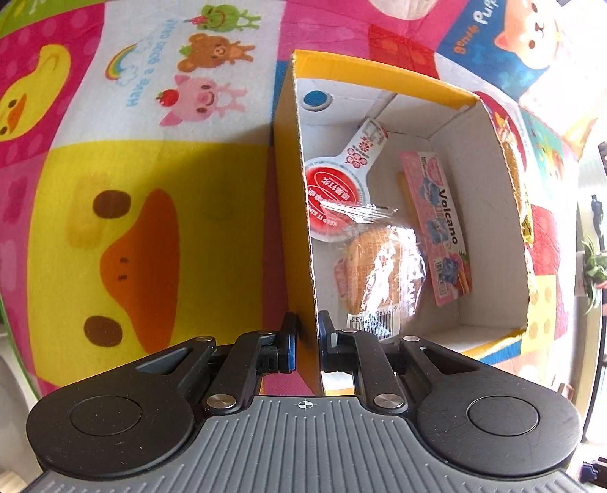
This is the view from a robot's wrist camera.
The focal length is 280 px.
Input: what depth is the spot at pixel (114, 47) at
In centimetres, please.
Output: 18.3
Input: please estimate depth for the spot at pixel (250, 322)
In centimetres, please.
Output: 18.1
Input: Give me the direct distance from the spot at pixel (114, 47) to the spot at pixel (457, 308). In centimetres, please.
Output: 41.2
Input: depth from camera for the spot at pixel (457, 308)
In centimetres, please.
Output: 20.8
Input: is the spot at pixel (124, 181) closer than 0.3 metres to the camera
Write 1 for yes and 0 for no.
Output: 1
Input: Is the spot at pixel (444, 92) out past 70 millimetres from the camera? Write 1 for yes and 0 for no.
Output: 1
